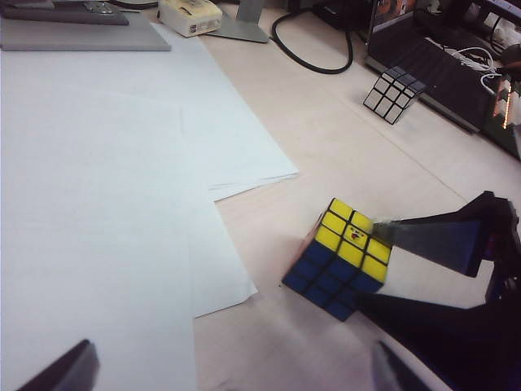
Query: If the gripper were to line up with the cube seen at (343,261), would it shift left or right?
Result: Right
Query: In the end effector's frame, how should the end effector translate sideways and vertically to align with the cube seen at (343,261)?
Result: 6 centimeters to the right and 8 centimeters down
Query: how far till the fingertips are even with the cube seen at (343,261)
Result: 13 centimeters
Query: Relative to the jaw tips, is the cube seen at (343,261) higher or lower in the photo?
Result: Higher
